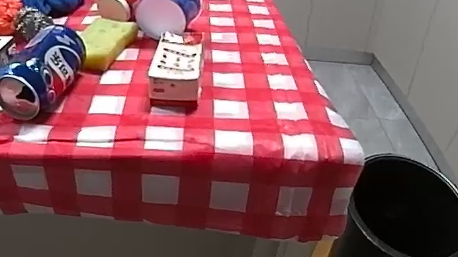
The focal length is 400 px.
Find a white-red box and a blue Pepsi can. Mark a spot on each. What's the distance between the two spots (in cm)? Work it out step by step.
White-red box: pixel (177, 68), depth ≈ 39.6 cm
Blue Pepsi can: pixel (44, 71), depth ≈ 36.5 cm
Gap in the image plane ≈ 12.8 cm
Depth gap = 39.6 − 36.5 = 3.1 cm
Total distance = √(gap in the image plane² + depth gap²) = √(12.8² + 3.1²) = 13.2 cm
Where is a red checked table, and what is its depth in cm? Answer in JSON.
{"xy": [120, 170], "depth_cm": 35.7}
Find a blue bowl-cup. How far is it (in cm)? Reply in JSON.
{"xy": [169, 5], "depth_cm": 47.1}
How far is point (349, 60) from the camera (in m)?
2.164
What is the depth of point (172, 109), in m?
0.400
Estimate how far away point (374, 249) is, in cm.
51.7
